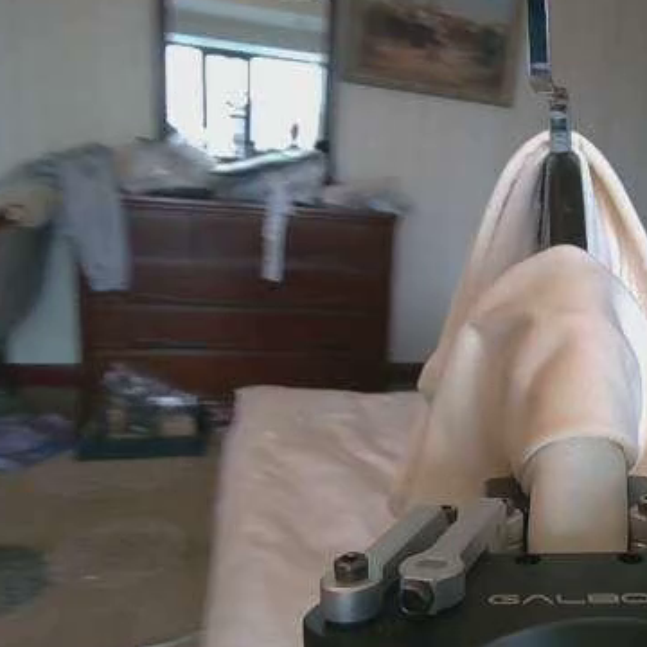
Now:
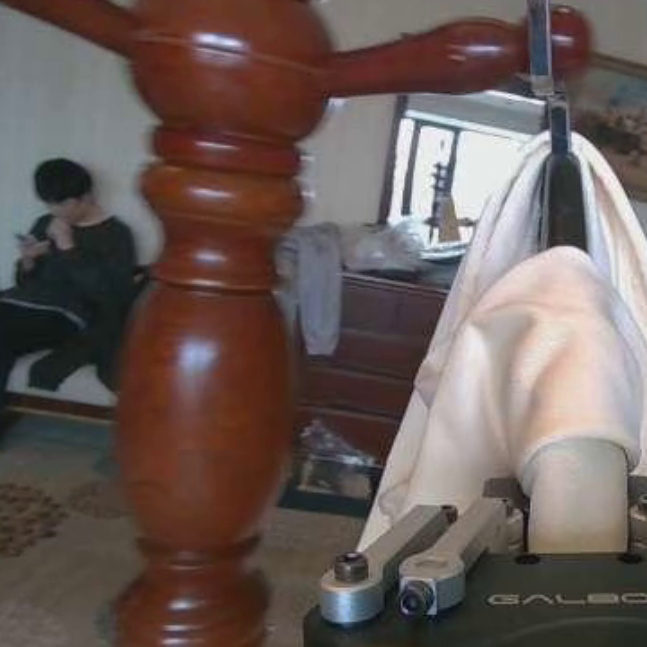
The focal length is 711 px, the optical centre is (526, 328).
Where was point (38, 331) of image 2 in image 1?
out of view
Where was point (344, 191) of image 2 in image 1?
[110, 108]
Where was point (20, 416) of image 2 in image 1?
out of view
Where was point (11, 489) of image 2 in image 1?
out of view
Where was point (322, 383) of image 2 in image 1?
[119, 322]
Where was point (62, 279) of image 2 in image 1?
out of view
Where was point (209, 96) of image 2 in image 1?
out of view
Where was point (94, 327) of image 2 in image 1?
out of view
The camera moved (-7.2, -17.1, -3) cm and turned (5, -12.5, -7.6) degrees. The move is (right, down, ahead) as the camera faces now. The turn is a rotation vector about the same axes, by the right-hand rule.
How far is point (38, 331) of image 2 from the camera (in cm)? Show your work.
In image 1: out of view, so can't triangulate
Estimated depth ≈ 268.8 cm
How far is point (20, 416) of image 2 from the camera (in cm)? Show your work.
In image 1: out of view, so can't triangulate
Estimated depth ≈ 300.6 cm
